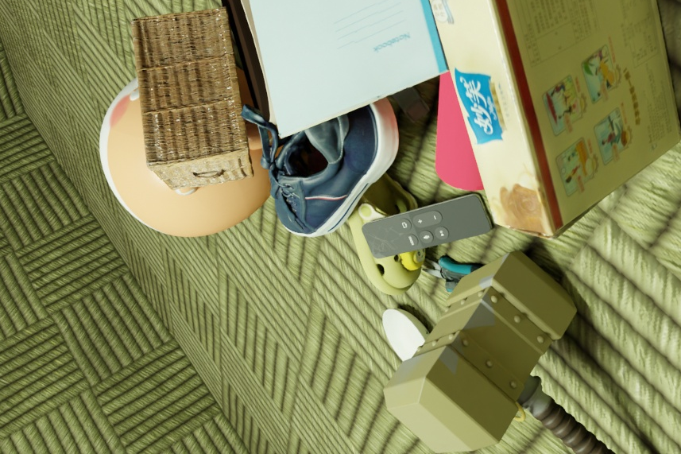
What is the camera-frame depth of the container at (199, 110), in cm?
86.7
